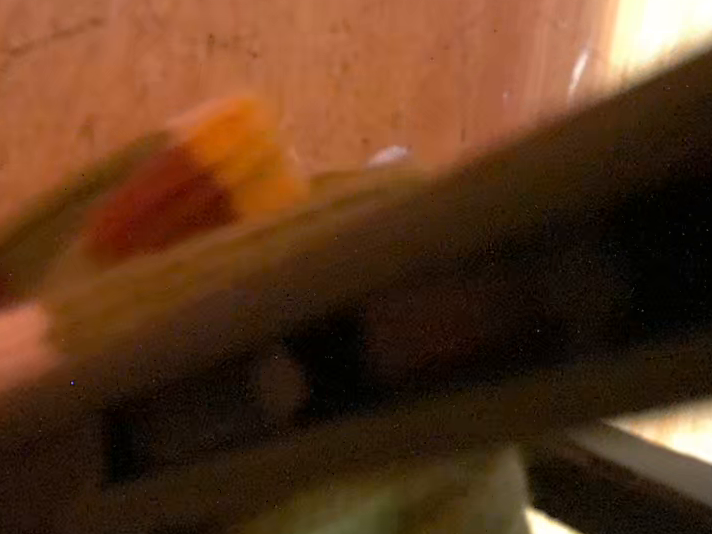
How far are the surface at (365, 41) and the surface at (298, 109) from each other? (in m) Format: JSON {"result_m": 0.013}
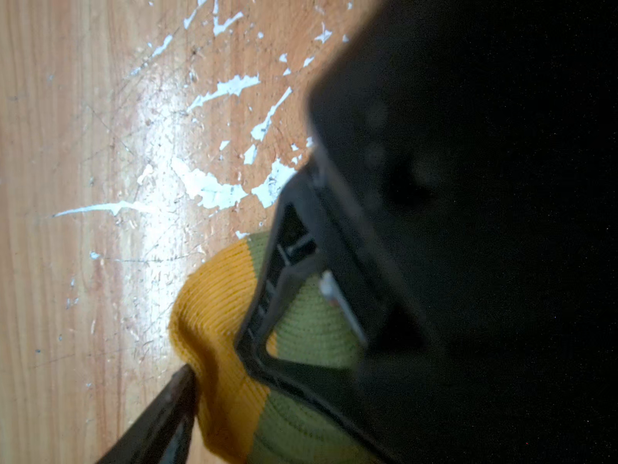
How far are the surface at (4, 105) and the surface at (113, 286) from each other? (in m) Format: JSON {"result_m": 0.096}
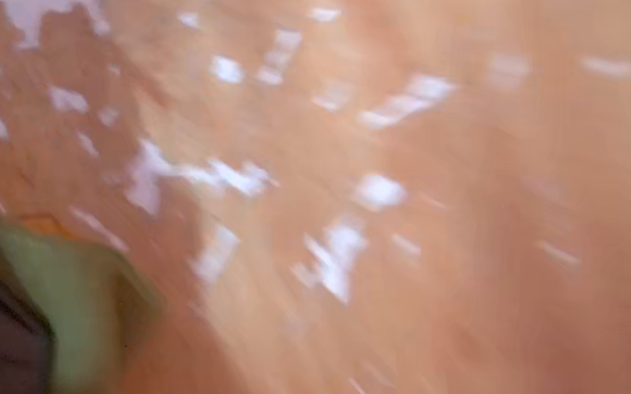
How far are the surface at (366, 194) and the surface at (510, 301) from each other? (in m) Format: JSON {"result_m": 0.048}
